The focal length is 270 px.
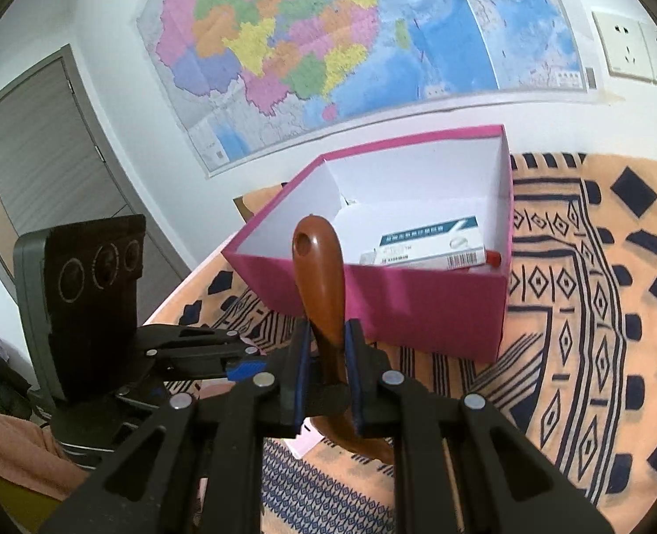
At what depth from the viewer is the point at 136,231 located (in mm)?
124

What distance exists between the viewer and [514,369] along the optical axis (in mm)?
164

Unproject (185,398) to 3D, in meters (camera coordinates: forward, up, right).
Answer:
(0.066, -0.040, -0.043)

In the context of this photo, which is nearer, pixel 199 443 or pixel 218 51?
pixel 199 443

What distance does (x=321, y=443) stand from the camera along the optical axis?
0.622 ft

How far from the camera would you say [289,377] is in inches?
3.15

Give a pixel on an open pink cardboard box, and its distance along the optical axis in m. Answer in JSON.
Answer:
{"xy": [424, 308], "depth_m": 0.174}

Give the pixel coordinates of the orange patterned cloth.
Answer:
(600,291)

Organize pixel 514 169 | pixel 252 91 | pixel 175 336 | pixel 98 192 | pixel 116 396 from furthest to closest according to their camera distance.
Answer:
pixel 98 192 > pixel 252 91 > pixel 514 169 > pixel 175 336 > pixel 116 396

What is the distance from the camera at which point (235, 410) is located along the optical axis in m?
0.07

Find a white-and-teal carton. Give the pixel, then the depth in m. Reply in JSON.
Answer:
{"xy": [429, 247], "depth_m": 0.264}

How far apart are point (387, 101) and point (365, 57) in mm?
78

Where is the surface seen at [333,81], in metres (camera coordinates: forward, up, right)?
(0.359, 0.295, 0.008)

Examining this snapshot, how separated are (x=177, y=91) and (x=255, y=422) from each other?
2.688 ft

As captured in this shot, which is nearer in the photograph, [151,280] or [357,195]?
[357,195]

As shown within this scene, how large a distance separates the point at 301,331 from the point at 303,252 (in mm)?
32

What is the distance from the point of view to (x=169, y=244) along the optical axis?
132.9cm

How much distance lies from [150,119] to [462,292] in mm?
1070

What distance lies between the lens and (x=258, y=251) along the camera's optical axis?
345 millimetres

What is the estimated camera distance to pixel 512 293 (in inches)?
8.54
